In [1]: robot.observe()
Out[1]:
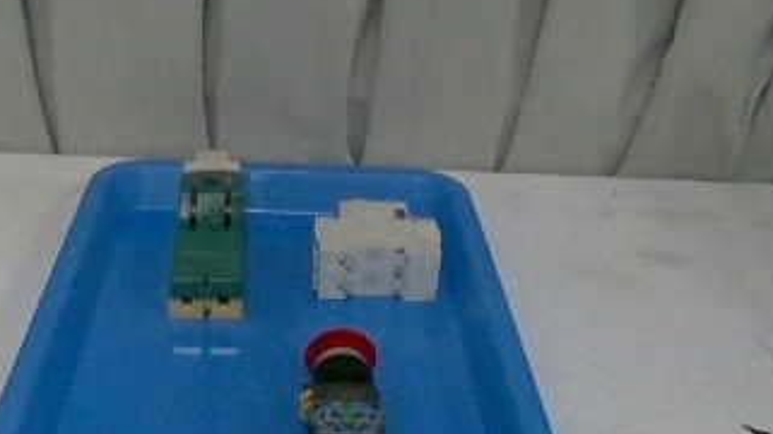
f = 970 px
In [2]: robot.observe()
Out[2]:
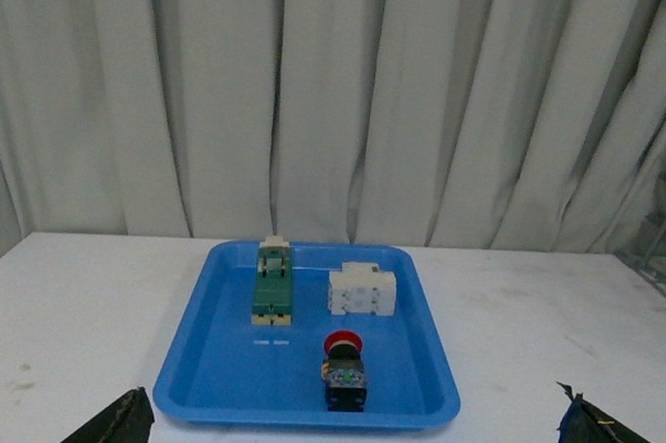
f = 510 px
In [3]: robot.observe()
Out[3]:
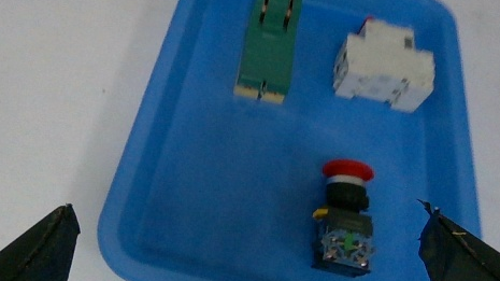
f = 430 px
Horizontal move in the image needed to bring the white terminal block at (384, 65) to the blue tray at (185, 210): left.
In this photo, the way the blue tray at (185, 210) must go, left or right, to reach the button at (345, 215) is right.
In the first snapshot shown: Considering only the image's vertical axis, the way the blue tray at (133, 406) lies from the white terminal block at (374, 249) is down.
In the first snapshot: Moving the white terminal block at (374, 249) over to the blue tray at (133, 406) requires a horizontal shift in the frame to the left.
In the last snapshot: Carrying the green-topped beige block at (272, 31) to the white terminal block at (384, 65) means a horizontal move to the right in the frame.
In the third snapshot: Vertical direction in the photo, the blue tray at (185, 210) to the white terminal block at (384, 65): up.
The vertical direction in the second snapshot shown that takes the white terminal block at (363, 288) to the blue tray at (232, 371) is down.
